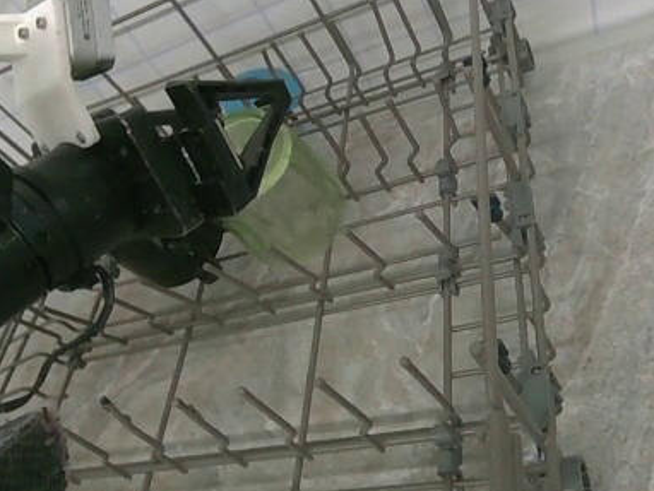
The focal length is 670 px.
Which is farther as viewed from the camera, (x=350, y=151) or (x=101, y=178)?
(x=350, y=151)

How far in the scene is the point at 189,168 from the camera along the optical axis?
1.089 feet

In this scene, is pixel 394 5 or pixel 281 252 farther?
pixel 394 5

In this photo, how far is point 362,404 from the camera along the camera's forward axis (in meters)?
0.42

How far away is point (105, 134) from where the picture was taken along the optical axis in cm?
32.2

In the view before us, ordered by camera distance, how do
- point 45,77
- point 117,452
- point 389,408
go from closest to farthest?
1. point 45,77
2. point 389,408
3. point 117,452

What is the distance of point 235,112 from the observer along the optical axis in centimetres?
44.7

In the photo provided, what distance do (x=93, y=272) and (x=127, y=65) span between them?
379mm

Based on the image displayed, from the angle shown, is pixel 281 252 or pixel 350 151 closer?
pixel 281 252

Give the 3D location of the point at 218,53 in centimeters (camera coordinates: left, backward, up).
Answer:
(10.2, -62.7, 18.0)

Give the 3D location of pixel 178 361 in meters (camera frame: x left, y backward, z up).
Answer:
(0.110, -0.519, -0.087)

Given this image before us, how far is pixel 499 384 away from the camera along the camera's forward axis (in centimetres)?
22.3

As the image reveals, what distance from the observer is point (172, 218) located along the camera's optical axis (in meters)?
0.33

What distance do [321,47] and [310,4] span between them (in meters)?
0.04

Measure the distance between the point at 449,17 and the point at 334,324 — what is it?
27.5 cm

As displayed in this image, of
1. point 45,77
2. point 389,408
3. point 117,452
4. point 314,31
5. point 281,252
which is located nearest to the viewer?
point 45,77

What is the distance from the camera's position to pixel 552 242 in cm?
42.6

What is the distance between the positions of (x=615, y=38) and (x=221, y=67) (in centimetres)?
35.1

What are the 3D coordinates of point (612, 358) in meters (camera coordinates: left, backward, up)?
(-0.157, -0.362, -0.062)

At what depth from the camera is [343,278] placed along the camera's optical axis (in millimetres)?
491

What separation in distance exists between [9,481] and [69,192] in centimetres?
24.1

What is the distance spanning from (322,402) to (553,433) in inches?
7.50

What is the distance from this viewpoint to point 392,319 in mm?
452
